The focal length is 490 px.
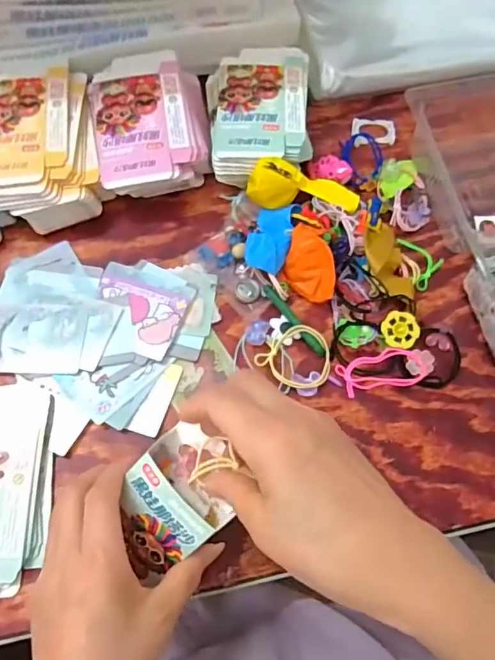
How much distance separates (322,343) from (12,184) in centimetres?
30.7

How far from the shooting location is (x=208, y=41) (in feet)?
1.69

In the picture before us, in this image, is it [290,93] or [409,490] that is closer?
[409,490]

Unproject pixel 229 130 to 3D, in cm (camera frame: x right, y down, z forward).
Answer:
(-1.7, -18.9, 46.3)

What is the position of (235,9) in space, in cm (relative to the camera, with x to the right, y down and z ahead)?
(-1.2, -32.8, 50.3)

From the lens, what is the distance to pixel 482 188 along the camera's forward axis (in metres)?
0.48

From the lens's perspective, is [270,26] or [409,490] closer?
[409,490]

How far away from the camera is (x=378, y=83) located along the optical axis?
518mm

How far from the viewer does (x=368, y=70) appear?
1.683 feet

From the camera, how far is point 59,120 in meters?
0.46

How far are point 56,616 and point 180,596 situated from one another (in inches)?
2.74

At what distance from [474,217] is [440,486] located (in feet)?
0.84

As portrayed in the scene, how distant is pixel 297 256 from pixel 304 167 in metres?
0.12

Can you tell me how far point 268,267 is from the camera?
0.43 meters

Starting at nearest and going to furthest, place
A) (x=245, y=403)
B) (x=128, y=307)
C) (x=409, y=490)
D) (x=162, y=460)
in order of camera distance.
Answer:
(x=245, y=403)
(x=162, y=460)
(x=409, y=490)
(x=128, y=307)

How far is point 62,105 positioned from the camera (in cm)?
46.1

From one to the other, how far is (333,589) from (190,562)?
128 millimetres

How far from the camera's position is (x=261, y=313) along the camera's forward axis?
440 mm

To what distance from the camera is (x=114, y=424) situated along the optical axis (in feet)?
1.30

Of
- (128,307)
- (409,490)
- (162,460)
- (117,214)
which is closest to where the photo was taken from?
(162,460)

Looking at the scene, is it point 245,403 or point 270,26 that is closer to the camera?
point 245,403

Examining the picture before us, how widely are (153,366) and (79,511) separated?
14.5cm

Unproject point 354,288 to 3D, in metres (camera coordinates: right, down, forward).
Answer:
(0.097, -0.038, 0.443)
